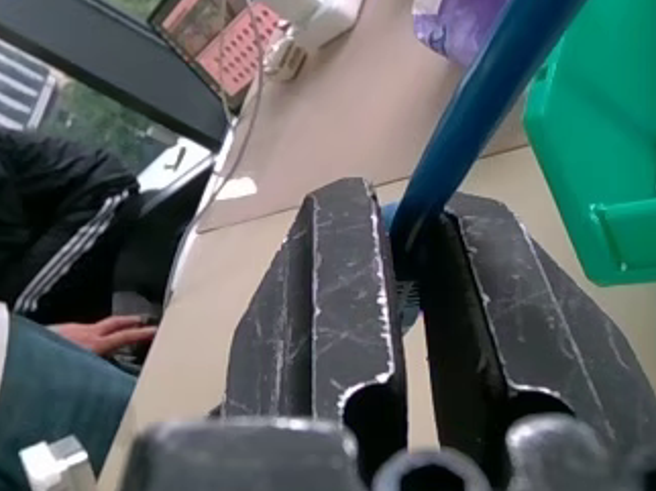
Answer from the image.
Looking through the camera, the point at (x=514, y=302) is about 0.073 m away.
Looking through the camera, the point at (x=302, y=237) is about 0.083 m away.
Looking at the point at (x=398, y=355) and the point at (x=573, y=113), what sits nearer the lens is the point at (x=398, y=355).
Measured point to point, the point at (x=496, y=298) and the point at (x=398, y=355) are 0.013 m apart.
The camera depth at the point at (x=381, y=129) is 0.551 m.
The camera sees the point at (x=396, y=241) at a depth of 0.089 m.
